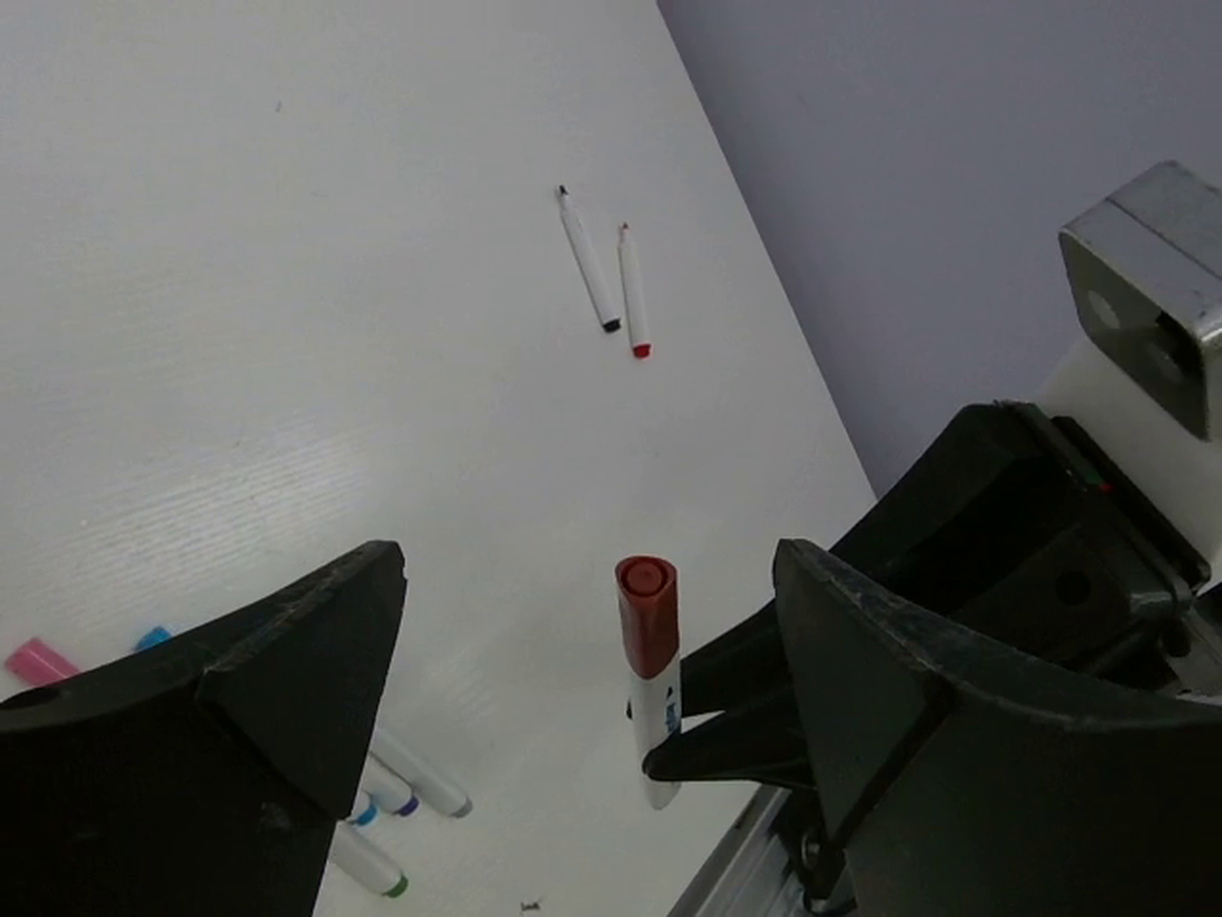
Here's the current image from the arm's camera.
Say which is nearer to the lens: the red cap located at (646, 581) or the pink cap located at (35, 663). the red cap
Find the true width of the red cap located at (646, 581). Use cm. 1.1 centimetres
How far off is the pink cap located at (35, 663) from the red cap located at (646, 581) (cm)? 24.4 centimetres
